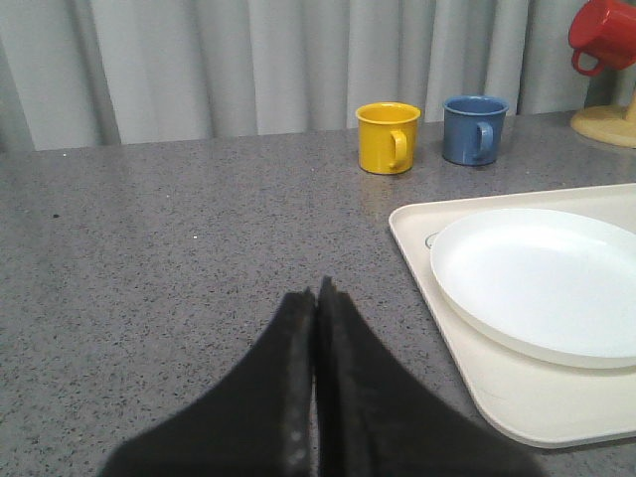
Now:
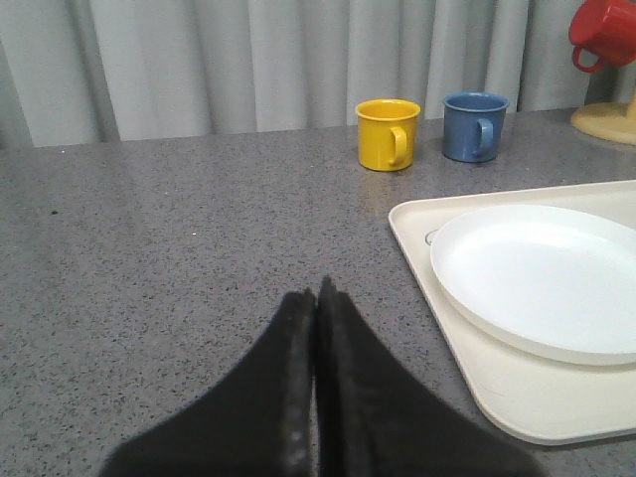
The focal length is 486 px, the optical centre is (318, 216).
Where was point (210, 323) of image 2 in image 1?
[211, 326]
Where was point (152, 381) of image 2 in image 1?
[153, 384]
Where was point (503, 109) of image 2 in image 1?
[503, 112]
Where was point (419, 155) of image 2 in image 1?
[420, 158]
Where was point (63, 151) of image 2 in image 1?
[64, 154]
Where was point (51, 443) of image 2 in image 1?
[53, 446]
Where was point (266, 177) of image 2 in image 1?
[267, 180]
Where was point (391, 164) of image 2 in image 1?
[391, 167]
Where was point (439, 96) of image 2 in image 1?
[439, 99]
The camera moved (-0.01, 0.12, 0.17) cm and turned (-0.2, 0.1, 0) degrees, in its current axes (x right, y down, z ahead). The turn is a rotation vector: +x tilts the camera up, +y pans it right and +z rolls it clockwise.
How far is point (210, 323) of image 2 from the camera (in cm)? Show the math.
Same point in image 1: (211, 326)
Lens distortion: small
With the camera's turn undone = (211, 326) rotated by (0.2, -0.1, 0) degrees = (210, 324)
Parallax in y = 324 - 323 = 1 px, too small to triangulate
Depth ≈ 36.6 cm
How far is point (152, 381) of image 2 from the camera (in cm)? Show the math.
Same point in image 1: (153, 384)
Lens distortion: small
With the camera's turn undone = (153, 384) rotated by (0.2, -0.1, 0) degrees = (152, 382)
Parallax in y = 382 - 381 = 1 px, too small to triangulate
Depth ≈ 31.9 cm
